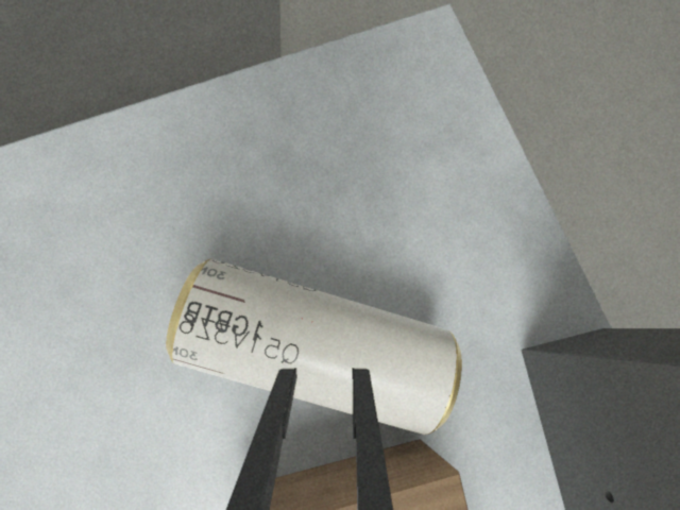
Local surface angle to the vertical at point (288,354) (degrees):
76 degrees
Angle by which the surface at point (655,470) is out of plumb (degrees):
0 degrees
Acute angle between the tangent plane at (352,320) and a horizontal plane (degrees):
38 degrees
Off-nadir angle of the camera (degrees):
12 degrees
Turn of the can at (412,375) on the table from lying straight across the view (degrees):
16 degrees
